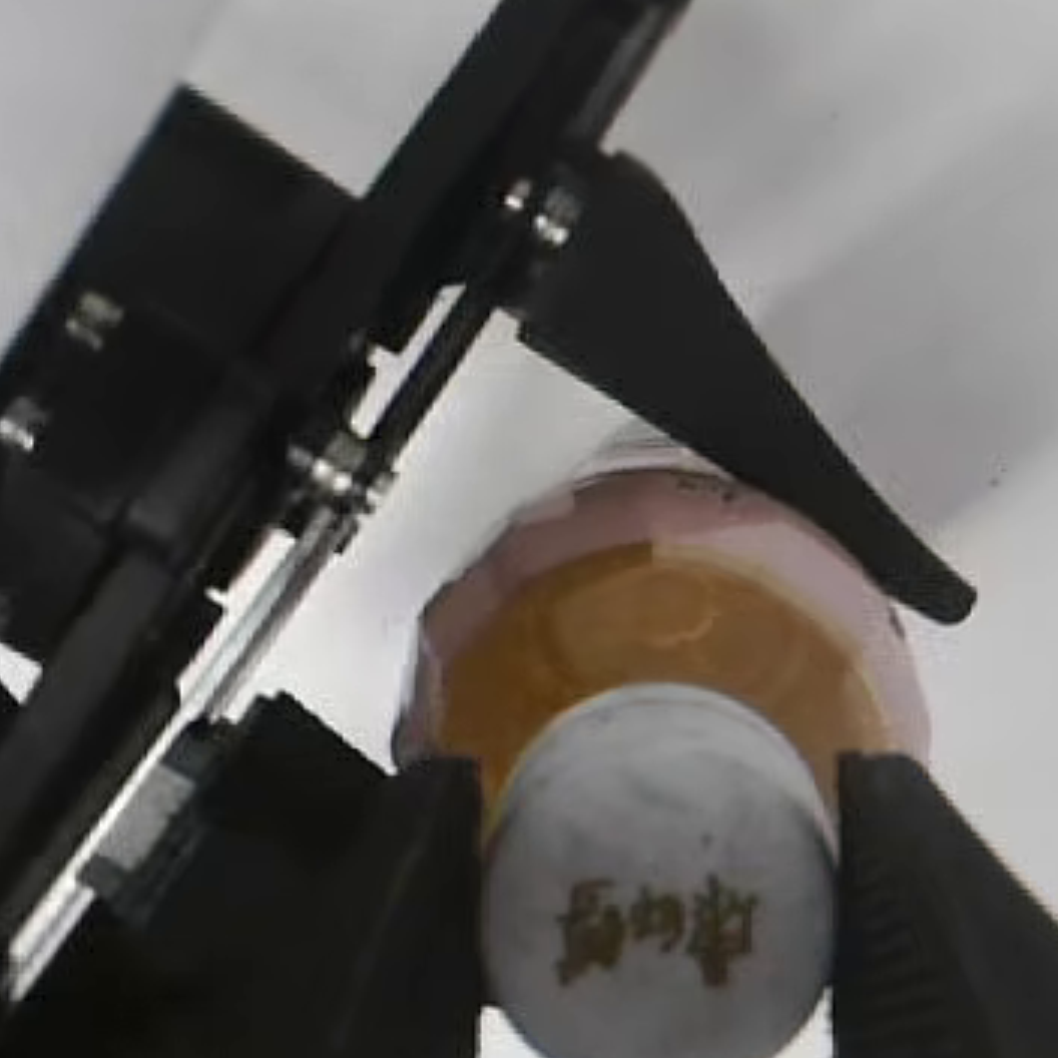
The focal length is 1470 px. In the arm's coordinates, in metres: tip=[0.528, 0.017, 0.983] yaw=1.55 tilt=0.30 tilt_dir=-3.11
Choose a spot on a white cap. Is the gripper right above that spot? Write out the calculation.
White cap: at (656, 918)
Going straight down, the gripper lands at: (663, 871)
Error right in the picture ≈ -0.001 m
Error up in the picture ≈ -0.001 m
Picture right, in the arm's axes = (cos(yaw), sin(yaw)) = (cos(1.55), sin(1.55)) = (0.021, 1.000)
Picture up, in the arm's axes = (-sin(yaw), cos(yaw)) = (-1.000, 0.021)
Move = error right × picture right + error up × picture up = -0.001 × (0.021, 1.000) + (-0.001) × (-1.000, 0.021) = (0.001, -0.001) m
New position = tip + move = (0.528, 0.017) + (0.001, -0.001) = (0.529, 0.016) m
Length of the move = √(0.001² + (-0.001)²) = 0.001 m
Lined up (within 0.02 m)? 0.001 < 0.02, so yes
